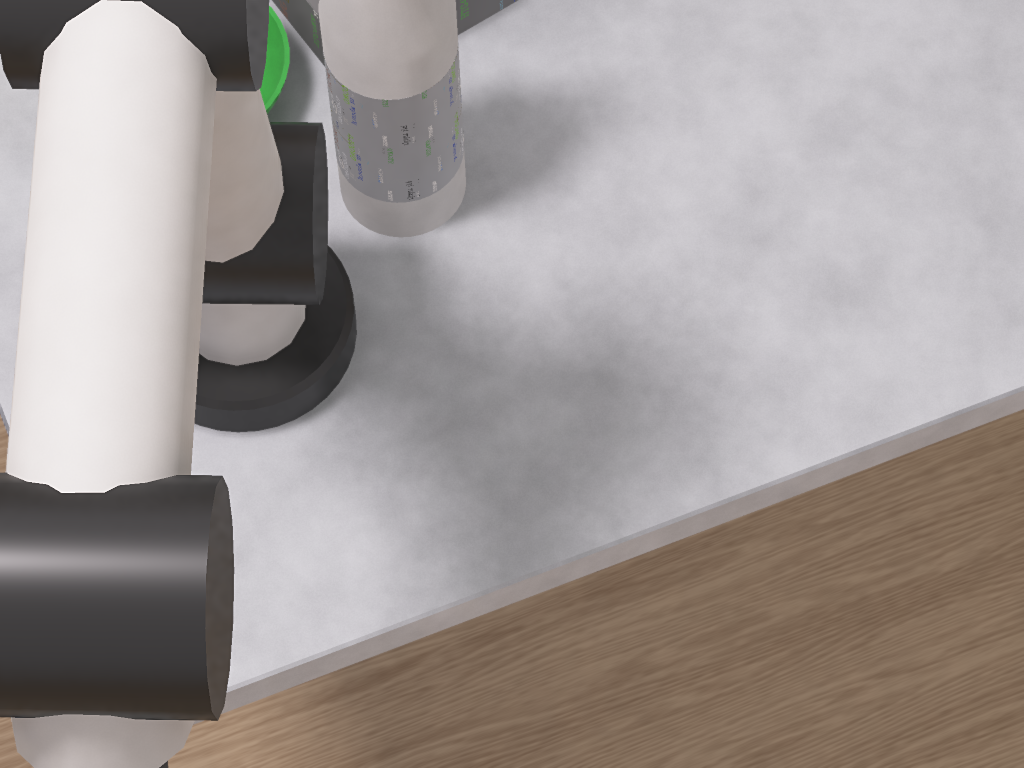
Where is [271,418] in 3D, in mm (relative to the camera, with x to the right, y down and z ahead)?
(-138, 20, 1817)

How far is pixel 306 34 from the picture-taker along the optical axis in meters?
1.944

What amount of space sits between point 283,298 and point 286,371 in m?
0.096

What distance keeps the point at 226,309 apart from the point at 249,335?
35 mm

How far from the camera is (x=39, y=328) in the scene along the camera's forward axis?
1310 millimetres

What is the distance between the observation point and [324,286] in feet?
6.020

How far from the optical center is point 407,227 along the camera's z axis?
188.0 cm

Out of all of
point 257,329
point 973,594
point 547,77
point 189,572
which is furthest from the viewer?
point 973,594

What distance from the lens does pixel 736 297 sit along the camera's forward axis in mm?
1867

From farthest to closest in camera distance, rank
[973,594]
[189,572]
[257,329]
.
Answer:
[973,594]
[257,329]
[189,572]

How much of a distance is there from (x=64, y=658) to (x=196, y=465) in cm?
56.8

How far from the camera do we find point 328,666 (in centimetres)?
178.1

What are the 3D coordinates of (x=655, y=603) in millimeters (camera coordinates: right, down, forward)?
(121, 185, 2671)

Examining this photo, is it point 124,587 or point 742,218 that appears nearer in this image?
point 124,587

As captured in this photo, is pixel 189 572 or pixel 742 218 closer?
pixel 189 572

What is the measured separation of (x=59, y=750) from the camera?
130.3 centimetres

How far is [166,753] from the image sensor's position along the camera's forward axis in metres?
1.319

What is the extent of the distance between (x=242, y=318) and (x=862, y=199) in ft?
1.283

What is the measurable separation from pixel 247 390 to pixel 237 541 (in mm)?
86

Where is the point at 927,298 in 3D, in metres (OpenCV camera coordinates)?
(0.245, -0.050, 1.864)

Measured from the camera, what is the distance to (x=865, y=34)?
1.953 m

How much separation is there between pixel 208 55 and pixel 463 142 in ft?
1.651
